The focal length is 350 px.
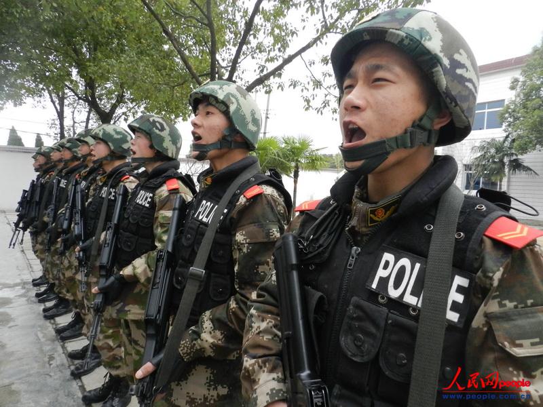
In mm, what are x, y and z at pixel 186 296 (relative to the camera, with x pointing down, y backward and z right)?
(539, -2006, -492)

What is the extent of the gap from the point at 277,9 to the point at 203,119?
169 inches

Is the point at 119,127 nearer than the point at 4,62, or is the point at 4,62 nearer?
the point at 119,127

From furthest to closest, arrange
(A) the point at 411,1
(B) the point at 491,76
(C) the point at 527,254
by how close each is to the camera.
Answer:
(B) the point at 491,76 → (A) the point at 411,1 → (C) the point at 527,254

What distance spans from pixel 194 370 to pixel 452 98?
1907mm

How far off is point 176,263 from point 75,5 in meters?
6.52

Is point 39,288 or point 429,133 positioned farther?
point 39,288

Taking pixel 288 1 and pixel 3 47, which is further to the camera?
pixel 3 47

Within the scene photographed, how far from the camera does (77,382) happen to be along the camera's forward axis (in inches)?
139

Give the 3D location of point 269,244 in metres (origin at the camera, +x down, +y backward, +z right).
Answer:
(0.23, -1.93, -0.01)

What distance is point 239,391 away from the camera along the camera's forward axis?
6.84 ft

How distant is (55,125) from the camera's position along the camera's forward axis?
2261 cm

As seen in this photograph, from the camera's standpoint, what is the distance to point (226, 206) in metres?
2.11

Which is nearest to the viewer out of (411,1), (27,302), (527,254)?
(527,254)

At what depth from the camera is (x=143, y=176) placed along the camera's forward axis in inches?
152

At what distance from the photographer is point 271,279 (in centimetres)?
145

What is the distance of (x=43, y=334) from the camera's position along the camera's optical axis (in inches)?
182

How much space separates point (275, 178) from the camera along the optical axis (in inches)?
90.6

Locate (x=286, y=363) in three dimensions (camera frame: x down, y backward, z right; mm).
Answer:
(546, -1187, 52)

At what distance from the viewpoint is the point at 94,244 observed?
3.94 m

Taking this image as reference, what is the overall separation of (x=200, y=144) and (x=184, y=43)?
5443 mm

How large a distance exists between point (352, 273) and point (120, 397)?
299 cm

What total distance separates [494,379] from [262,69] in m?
6.19
